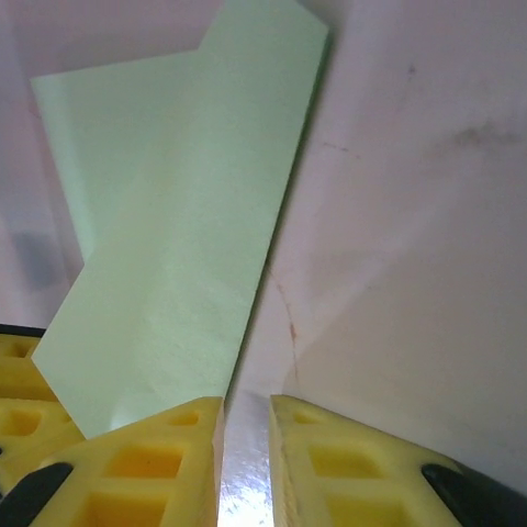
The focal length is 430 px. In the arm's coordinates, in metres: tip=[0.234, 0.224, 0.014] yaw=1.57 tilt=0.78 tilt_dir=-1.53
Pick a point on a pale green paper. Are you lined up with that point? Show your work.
Pale green paper: at (144, 337)
Going straight down, the gripper lands at: (260, 406)
Offset right in the image ≈ -0.029 m
Offset up in the image ≈ 0.009 m
Image right, in the arm's axes = (cos(yaw), sin(yaw)) = (cos(1.57), sin(1.57)) = (0.001, 1.000)
Image up, in the arm's axes = (-sin(yaw), cos(yaw)) = (-1.000, 0.001)
Move = offset right · image right + offset up · image up = -0.029 · (0.001, 1.000) + 0.009 · (-1.000, 0.001) = (-0.009, -0.029) m
New position = tip + move = (0.234, 0.224) + (-0.009, -0.029) = (0.225, 0.195) m
Distance to move = √((-0.009)² + (-0.029)²) = 0.030 m
Lined up (within 0.02 m)? 0.030 ≥ 0.02, so no
